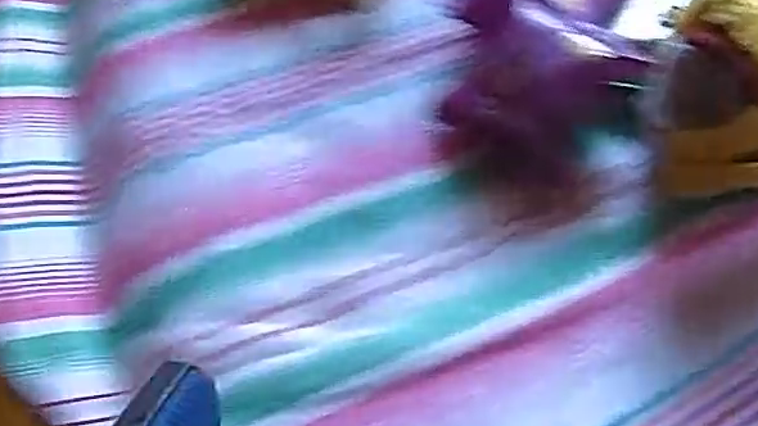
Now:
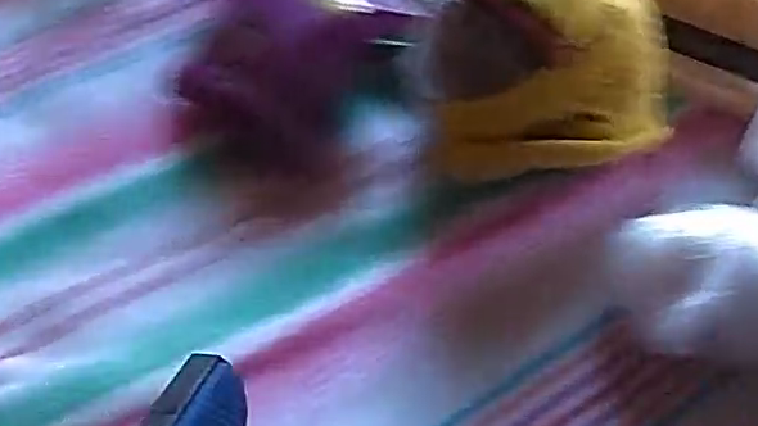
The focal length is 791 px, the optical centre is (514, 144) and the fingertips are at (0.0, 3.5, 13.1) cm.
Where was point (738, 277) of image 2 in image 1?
out of view
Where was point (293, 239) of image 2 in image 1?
[550, 238]
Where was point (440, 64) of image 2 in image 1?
[672, 101]
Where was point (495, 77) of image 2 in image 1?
[717, 112]
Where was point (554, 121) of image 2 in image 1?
out of view
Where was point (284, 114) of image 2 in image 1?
[539, 138]
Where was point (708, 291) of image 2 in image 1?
out of view
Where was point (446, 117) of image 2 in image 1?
[675, 143]
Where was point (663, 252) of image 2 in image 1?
out of view
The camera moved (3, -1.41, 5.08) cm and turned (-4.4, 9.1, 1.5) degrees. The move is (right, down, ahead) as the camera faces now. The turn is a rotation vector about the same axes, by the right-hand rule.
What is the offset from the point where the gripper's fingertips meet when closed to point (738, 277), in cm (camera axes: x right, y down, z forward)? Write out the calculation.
In image 1: out of view, so can't triangulate
Depth ≈ 18.0 cm
Right of the camera ≈ 5.3 cm
Down from the camera ≈ 3.2 cm
From the fingertips = (right, down, depth) − fingertips = (5.3, 3.2, 18.0) − (0.0, 3.5, 13.1) = (5.3, -0.3, 4.9) cm
Would closing now pinch that exact spot? no
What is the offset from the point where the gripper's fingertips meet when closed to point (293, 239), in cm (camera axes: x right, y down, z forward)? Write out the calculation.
In image 1: (550, 238)
Lens distortion: small
With the camera's turn undone = (550, 238) rotated by (4.4, -9.1, -1.5) degrees = (426, 178)
Shift in x = 426 − 293 = 133 px
Pixels from centre = 426 − 514 = -88 px
Depth = (focal length × move right − pixels from centre × move ahead) / shift = (791 × 3 − (-88) × 5.08) / 133 = (2373 − (-447.04)) / 133 = 2820.04 / 133 = 21.2 cm
Right of the camera ≈ -6.1 cm
Down from the camera ≈ 2.6 cm
From the fingertips = (right, down, depth) − fingertips = (-6.1, 2.6, 21.2) − (0.0, 3.5, 13.1) = (-6.1, -0.9, 8.1) cm
Would closing now pinch that exact spot? no
